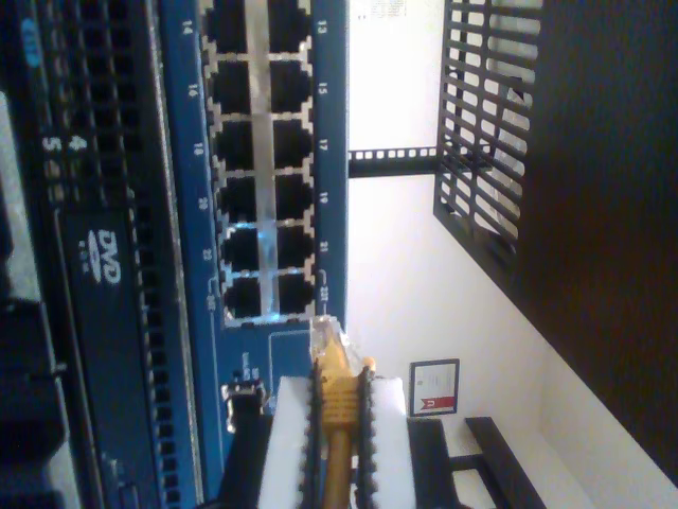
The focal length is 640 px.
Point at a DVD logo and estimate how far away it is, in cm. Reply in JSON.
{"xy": [102, 244], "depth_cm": 15.6}
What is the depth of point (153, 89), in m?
0.146
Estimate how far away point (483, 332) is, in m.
3.689
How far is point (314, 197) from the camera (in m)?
0.173
